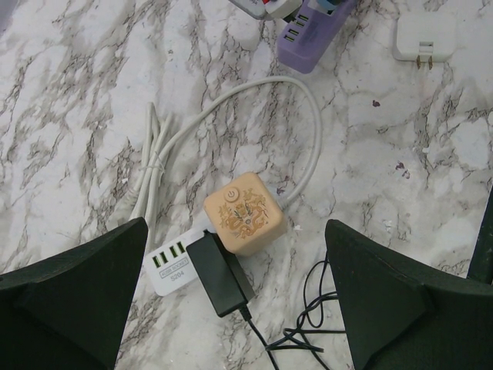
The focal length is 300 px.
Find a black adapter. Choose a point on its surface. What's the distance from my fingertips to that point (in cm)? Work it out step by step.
Where the fingertips would meet: pixel (235, 227), depth: about 14.9 cm
Black adapter: pixel (219, 271), depth: about 26.8 cm
Ahead = object depth - fingertip depth = 26.8 - 14.9 = 11.9 cm
Right of the fingertips: about -1.9 cm
Down from the fingertips: about 5.5 cm
Total distance = sqrt(ahead^2 + right^2 + down^2) = sqrt(11.9^2 + (-1.9)^2 + 5.5^2) = 13.2 cm
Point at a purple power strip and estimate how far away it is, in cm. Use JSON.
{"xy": [305, 38], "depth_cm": 35.0}
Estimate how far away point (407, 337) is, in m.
0.07
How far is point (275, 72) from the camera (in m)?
0.38
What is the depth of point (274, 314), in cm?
32.5
